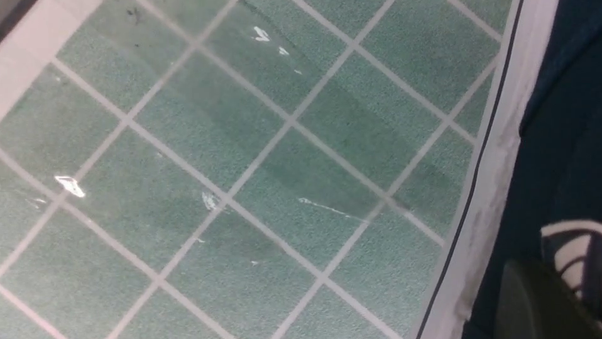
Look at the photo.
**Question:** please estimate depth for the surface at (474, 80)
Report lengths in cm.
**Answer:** 22.6 cm

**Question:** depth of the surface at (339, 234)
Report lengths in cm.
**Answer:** 22.3 cm

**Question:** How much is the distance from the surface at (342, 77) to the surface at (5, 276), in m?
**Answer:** 0.152 m

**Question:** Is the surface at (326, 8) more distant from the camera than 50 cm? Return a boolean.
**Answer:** false

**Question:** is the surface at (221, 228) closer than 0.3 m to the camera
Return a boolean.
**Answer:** true

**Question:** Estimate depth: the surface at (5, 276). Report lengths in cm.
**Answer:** 22.8 cm

